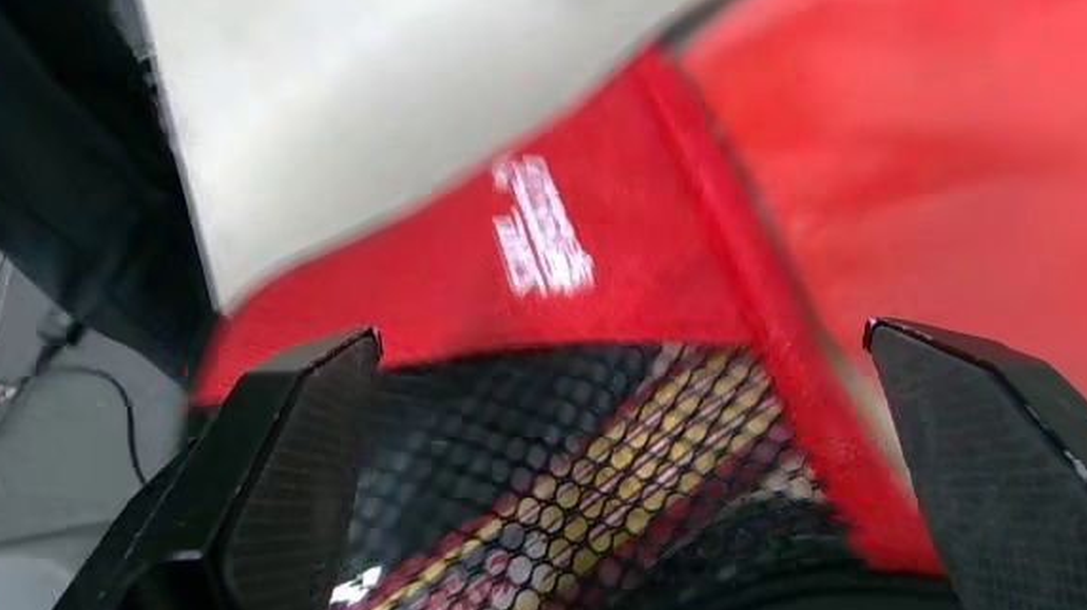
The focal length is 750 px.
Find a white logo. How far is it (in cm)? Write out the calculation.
Location: (546, 261)
Edge pixels: (499, 237), (568, 218)
Apparent span = √((568 - 499)² + (237 - 218)²) = 72 px
Actual span ≈ 1.4 cm
Depth = focal length · actual span / apparent span = 750 · 1.4 / 72 = 14.6 cm
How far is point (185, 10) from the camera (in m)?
0.274
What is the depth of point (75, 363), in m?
0.955
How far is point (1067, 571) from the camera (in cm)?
6.6
